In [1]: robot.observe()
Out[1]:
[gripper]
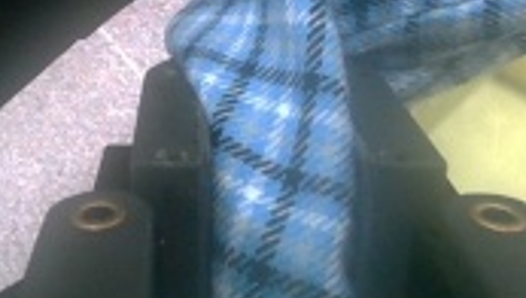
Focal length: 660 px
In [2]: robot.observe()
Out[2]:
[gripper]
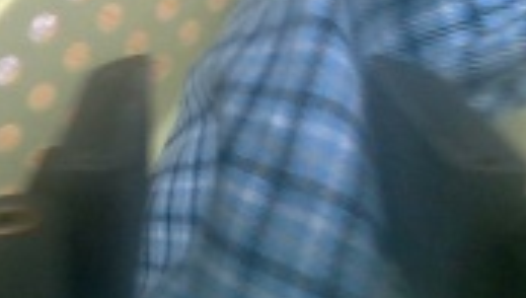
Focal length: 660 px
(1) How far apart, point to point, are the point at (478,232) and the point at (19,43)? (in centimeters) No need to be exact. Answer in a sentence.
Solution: It's about 13 centimetres.
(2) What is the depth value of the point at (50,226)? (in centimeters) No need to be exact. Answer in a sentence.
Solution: It's 7 centimetres away.
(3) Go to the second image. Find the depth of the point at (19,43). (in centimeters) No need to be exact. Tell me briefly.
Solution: Somewhere near 17 centimetres.
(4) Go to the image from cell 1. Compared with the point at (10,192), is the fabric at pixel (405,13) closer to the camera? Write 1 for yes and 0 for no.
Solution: 1
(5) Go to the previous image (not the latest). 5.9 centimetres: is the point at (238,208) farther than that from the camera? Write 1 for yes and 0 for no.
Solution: 1
